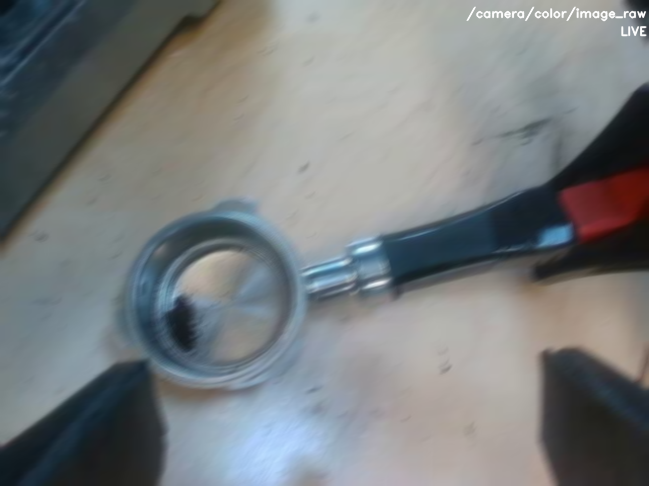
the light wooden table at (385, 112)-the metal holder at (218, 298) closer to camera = metal holder
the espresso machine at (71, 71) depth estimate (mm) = 211
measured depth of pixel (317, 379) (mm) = 240
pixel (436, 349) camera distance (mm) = 256
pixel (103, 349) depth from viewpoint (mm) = 226
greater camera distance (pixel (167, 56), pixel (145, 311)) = pixel (167, 56)
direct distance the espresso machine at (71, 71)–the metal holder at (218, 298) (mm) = 96
